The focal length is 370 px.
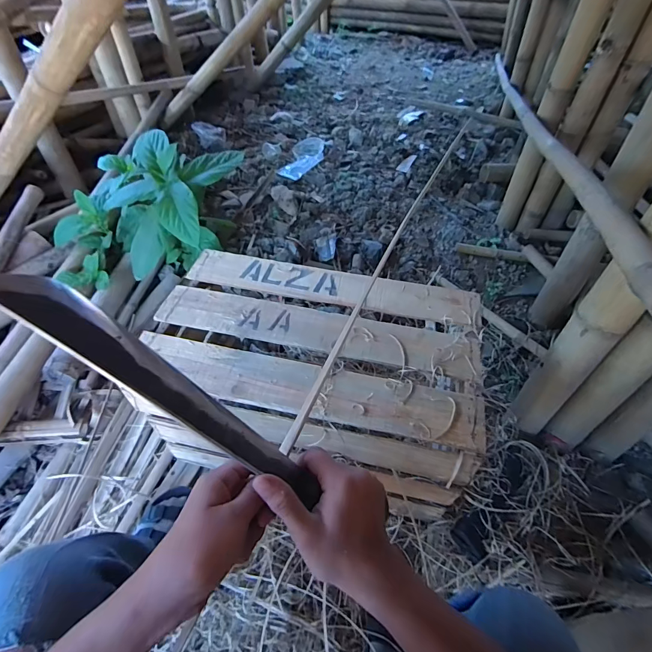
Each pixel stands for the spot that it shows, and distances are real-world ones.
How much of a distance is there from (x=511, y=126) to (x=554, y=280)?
1375 mm

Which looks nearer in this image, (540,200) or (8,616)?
(8,616)

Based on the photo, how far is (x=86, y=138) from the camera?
5.281 feet

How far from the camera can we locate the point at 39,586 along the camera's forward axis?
0.317 m

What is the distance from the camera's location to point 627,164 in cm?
85.0

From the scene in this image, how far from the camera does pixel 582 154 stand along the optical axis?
4.064 ft

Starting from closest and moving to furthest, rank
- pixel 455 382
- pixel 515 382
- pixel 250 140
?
pixel 455 382
pixel 515 382
pixel 250 140

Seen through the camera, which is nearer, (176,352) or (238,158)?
(176,352)

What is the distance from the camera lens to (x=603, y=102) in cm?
112.7

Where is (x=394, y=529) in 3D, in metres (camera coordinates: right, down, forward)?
(0.129, 0.384, 0.690)

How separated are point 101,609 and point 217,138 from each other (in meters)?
2.034

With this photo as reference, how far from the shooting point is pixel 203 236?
1134mm

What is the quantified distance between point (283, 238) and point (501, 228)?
896mm

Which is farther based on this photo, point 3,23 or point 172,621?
point 3,23

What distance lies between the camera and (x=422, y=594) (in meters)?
0.297

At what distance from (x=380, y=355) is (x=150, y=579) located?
449 mm

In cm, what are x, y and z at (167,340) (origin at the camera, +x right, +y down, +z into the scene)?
(-28.1, 2.5, 64.5)

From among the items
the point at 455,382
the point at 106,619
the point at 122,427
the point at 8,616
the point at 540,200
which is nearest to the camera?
the point at 106,619

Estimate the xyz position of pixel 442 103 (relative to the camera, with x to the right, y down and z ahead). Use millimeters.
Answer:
(749, -1433, 2352)

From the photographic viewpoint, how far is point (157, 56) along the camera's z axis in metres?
1.857

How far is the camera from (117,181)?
116.9cm

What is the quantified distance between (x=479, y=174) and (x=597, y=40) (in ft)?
2.197

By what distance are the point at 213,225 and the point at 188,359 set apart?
3.224ft
